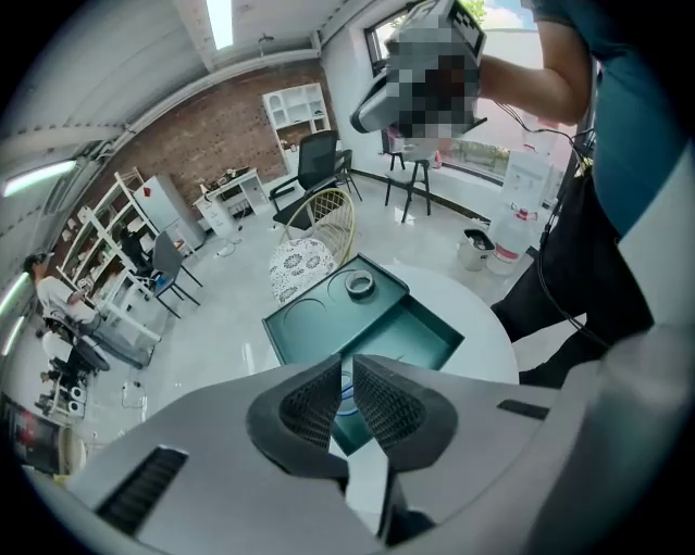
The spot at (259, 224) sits 3.64 m from the camera.
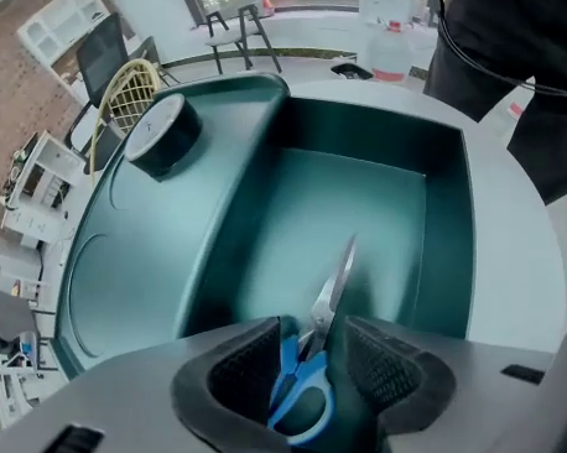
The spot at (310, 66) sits 2.09 m from the camera.
